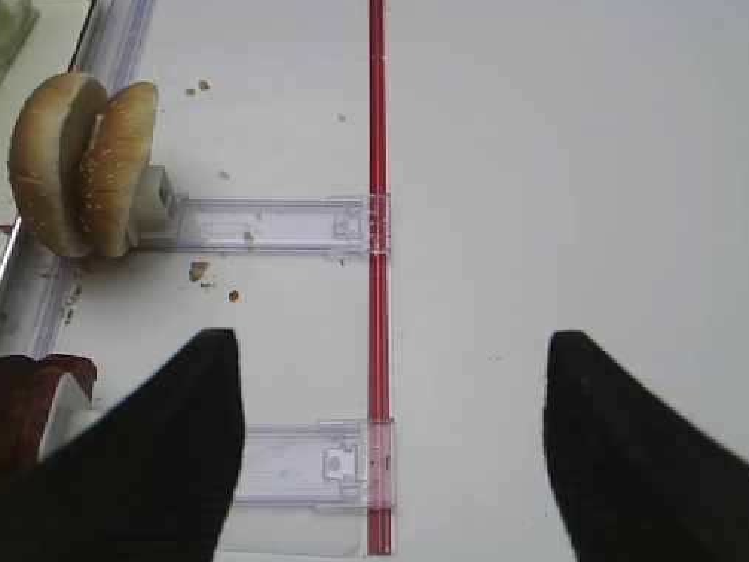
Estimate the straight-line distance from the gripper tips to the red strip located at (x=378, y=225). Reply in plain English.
The separation between the fingertips and the red strip located at (x=378, y=225) measures 29 cm.
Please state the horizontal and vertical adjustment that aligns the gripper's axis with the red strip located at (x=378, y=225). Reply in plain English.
The alignment correction needed for the red strip located at (x=378, y=225) in the tool frame is 1 cm to the left and 10 cm down.
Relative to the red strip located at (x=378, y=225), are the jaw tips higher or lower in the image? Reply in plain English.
The jaw tips are lower in the image.
